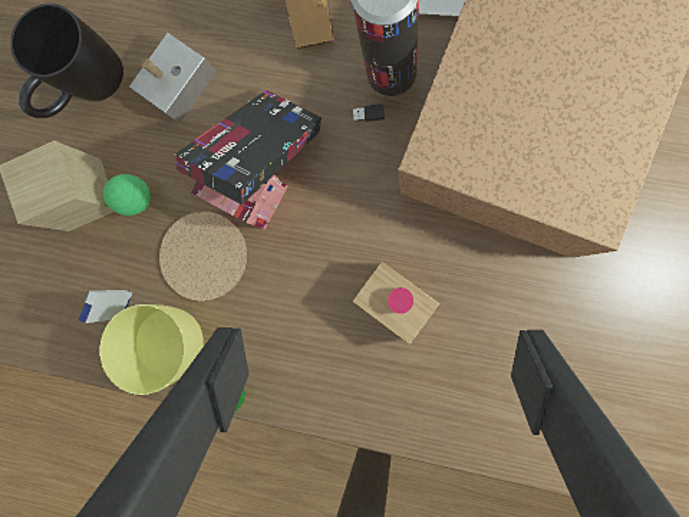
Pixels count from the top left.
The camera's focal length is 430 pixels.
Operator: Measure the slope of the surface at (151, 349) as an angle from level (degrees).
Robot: 0 degrees
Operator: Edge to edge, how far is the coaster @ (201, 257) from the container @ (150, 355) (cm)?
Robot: 1.3 cm
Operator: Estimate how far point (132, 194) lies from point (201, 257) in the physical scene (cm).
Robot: 9.1 cm
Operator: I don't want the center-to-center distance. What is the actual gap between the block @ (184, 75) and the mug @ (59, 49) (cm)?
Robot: 3.1 cm
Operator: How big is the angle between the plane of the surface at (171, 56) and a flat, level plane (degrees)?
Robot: 0 degrees
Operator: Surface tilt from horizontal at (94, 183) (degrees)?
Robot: 90 degrees
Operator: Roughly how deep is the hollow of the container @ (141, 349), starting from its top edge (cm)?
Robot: 4.5 cm
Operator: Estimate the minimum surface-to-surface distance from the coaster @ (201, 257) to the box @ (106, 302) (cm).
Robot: 4.1 cm
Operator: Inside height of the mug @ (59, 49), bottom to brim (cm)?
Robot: 6.1 cm
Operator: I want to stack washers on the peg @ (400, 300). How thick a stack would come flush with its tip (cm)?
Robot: 1.4 cm
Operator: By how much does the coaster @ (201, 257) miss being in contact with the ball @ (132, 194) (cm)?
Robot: 3.1 cm
